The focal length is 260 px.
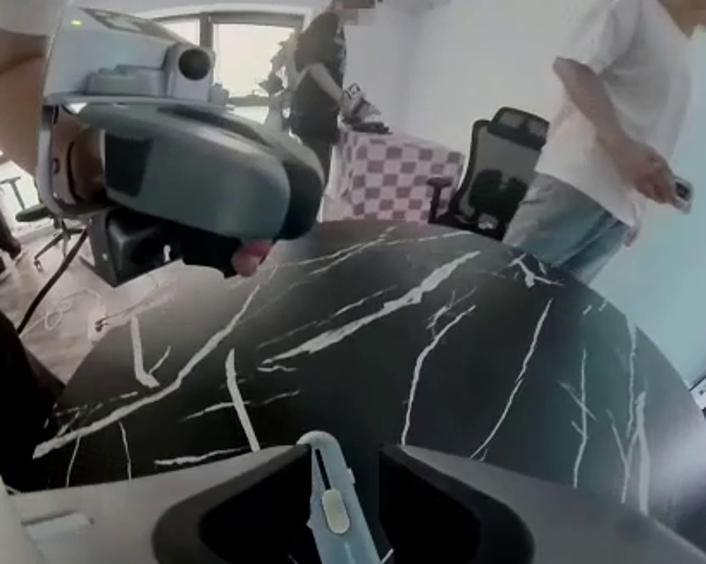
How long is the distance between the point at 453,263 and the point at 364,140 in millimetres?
1039

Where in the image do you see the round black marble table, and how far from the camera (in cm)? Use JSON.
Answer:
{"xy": [491, 351], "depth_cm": 24.5}

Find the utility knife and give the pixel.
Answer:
[345,532]

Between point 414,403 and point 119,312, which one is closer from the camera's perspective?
point 414,403

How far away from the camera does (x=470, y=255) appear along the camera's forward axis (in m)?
0.42

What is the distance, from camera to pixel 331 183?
1.57 m

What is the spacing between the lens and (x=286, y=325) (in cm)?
24.8

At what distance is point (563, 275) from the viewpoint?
0.42 metres

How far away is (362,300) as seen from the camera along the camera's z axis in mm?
293

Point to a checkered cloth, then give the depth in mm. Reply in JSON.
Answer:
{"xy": [395, 171], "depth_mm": 1324}

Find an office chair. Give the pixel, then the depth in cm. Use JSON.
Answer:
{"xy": [491, 177], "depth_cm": 142.1}

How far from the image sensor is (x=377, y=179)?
4.330 ft

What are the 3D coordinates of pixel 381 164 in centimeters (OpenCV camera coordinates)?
(14.2, -59.9, 127.9)

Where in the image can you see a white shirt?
[627, 109]

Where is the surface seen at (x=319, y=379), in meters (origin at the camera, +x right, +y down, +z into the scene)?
(-0.028, 0.079, 0.201)

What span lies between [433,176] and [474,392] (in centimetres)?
143.1

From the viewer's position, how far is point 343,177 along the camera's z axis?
1.37 metres

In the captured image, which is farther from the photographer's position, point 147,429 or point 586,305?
point 586,305

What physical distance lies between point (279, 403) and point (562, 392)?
27.2 cm

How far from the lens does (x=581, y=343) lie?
271 millimetres

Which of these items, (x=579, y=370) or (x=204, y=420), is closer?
(x=204, y=420)

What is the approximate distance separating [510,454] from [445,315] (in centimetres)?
16.2
